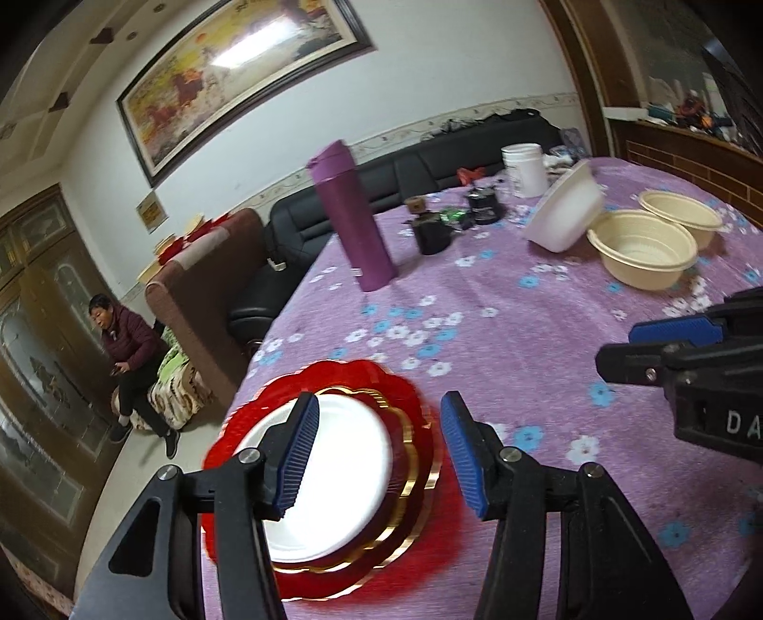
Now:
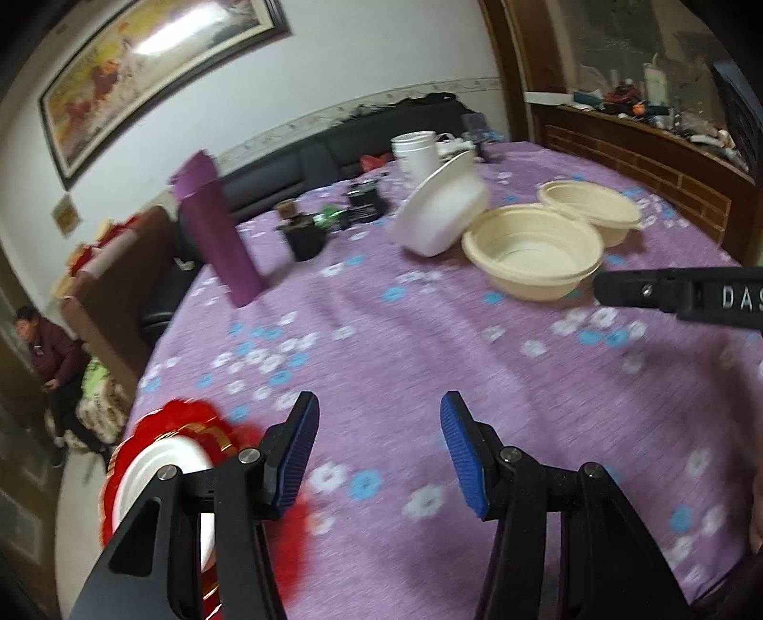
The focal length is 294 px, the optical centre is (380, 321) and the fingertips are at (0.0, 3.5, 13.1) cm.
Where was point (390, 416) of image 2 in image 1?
[542, 380]
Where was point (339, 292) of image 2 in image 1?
[477, 279]
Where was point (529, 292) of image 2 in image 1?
[644, 282]
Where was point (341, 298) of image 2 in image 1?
[480, 285]
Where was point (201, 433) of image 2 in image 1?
[353, 393]
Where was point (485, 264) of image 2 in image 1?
[611, 255]
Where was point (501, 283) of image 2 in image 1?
[621, 274]
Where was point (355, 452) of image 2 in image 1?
[514, 411]
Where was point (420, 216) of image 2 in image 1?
[551, 216]
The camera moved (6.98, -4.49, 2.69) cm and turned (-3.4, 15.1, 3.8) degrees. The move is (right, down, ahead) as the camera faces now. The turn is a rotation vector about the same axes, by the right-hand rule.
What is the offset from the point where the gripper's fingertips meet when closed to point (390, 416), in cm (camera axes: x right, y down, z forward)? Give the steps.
Match in image 1: (542, 380)
Lens distortion: noticeable, but triangulation still works here
Without the rotation = (542, 380) rotated by (3.4, -15.1, -3.8) degrees = (454, 350)
Disparity in y = 350 − 416 = -66 px
Pixels from centre = 350 − 321 = 29 px
Depth = (focal length × move down − pixels from centre × move ahead) / disparity = (294 × (-4.49) − 29 × 2.69) / (-66) = (-1320.06 − 78.01) / (-66) = -1398.07 / (-66) = 21.2 cm
Right of the camera ≈ 0.8 cm
Down from the camera ≈ 7.1 cm
From the fingertips = (right, down, depth) − fingertips = (0.8, 7.1, 21.2) − (0.0, 3.5, 13.1) = (0.8, 3.6, 8.1) cm
Between the fingers? no
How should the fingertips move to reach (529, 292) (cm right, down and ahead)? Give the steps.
Match in image 1: (644, 282)
Lens distortion: too large to triangulate
Estimated depth ≈ 24.0 cm
Right of the camera ≈ 13.4 cm
Down from the camera ≈ -2.6 cm
From the fingertips = (right, down, depth) − fingertips = (13.4, -2.6, 24.0) − (0.0, 3.5, 13.1) = (13.4, -6.1, 10.9) cm
Between the fingers? no
